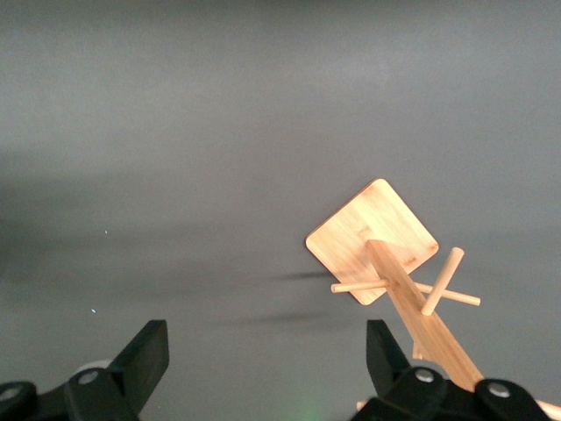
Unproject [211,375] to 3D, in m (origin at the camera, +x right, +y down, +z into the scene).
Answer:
(-0.132, 0.303, 0.623)

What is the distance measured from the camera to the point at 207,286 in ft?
1.895

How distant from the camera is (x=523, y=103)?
0.501 metres

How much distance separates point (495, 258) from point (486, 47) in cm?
33.0

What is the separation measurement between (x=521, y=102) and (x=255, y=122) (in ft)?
1.309

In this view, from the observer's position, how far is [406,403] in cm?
8.9

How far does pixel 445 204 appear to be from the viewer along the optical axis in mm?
540

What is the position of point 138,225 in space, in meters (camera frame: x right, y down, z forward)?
(-0.235, 0.023, 0.551)

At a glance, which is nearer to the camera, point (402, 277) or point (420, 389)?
point (420, 389)

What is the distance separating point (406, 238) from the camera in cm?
54.2

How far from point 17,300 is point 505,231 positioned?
2.745ft

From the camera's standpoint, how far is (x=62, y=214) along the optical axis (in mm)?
547

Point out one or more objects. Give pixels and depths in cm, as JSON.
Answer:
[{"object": "wooden rack", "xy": [378, 238], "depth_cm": 54.2}]

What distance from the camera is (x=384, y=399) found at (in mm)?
90

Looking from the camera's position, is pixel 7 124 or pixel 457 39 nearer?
pixel 457 39

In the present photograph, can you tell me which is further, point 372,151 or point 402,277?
point 372,151

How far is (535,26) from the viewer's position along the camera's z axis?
47.6cm

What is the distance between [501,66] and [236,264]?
1.651ft
